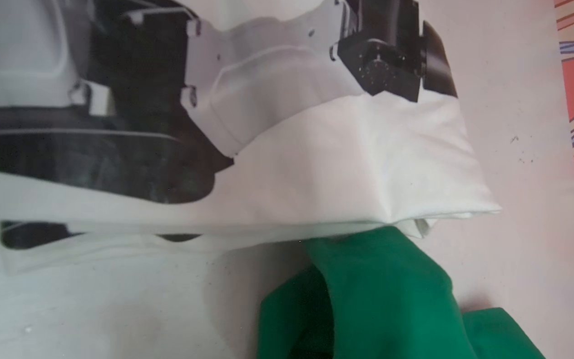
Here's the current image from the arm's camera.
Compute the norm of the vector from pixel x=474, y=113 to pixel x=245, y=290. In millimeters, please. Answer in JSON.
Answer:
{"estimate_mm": 272}
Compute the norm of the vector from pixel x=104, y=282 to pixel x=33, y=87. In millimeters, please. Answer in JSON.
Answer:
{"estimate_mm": 70}
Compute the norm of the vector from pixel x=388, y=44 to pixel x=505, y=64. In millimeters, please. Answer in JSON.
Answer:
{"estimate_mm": 264}
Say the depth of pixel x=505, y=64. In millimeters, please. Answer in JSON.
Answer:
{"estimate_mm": 337}
